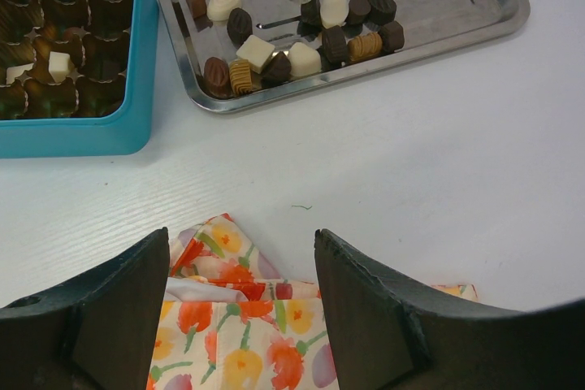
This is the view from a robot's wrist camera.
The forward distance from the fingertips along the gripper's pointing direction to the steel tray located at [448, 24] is 27 cm.
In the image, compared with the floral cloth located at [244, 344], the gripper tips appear higher.
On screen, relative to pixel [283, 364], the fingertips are higher.
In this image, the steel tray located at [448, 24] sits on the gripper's right.
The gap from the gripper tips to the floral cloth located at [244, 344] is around 13 cm.
